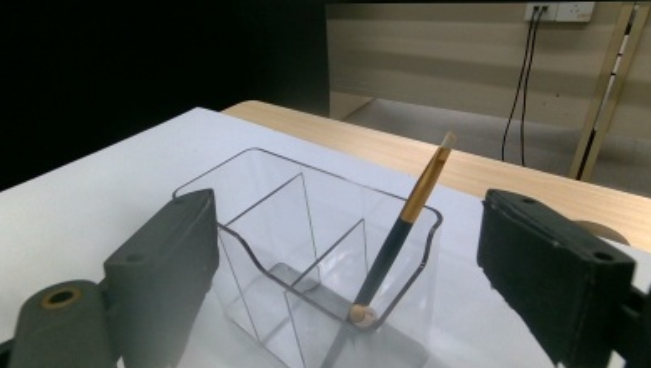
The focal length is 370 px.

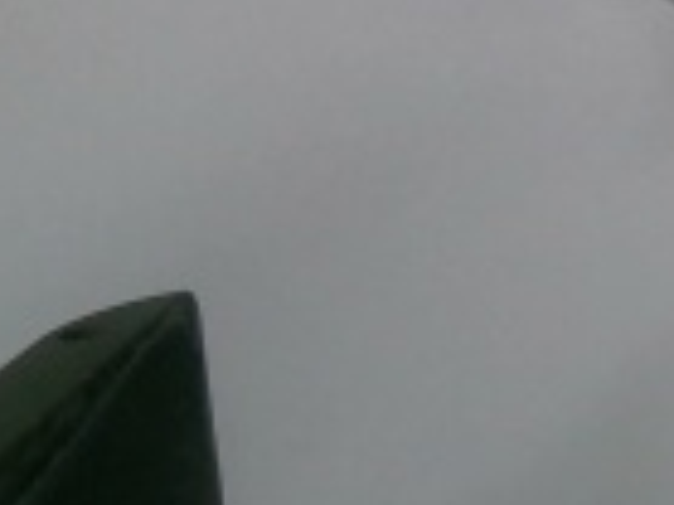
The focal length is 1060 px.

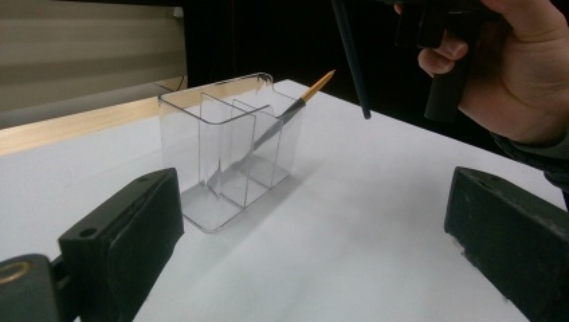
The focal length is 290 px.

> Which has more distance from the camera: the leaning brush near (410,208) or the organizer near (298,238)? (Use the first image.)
the organizer
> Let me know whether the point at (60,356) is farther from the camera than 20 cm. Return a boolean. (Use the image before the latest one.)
false
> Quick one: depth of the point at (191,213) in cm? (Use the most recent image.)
24.3 cm
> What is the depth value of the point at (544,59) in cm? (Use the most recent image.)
18.4 cm
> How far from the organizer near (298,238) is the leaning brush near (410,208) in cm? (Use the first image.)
8.9 cm
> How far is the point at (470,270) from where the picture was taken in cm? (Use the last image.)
25.2 cm
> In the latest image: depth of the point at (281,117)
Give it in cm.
25.3 cm
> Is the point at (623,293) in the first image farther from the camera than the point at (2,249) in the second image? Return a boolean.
false
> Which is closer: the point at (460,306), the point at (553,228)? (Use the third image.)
the point at (553,228)
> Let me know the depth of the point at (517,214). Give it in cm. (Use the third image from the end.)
8.5 cm
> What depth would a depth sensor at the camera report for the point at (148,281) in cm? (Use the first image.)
6.0 cm
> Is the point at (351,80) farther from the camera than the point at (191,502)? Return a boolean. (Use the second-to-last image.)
true
